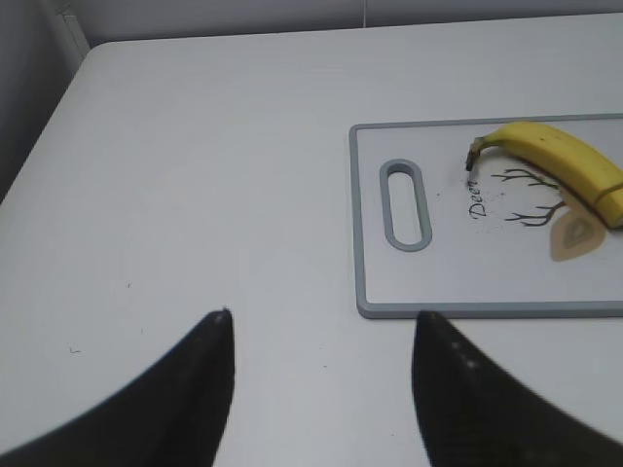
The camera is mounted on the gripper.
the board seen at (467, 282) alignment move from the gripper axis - Right: 11.9 cm, then down: 10.8 cm
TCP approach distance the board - 23.9 cm
